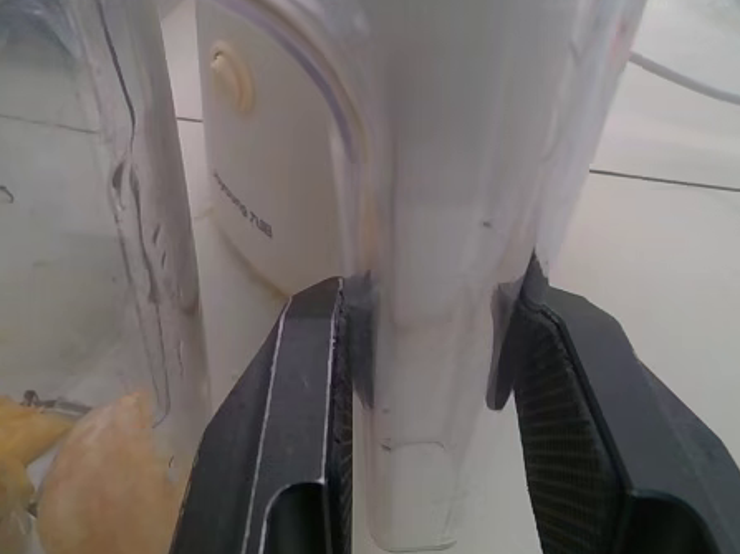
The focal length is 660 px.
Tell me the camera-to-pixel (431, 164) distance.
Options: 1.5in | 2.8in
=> 2.8in
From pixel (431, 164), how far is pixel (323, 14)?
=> 0.8in.
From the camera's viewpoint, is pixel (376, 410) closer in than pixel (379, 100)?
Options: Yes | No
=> No
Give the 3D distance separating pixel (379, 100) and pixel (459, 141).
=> 0.4in.
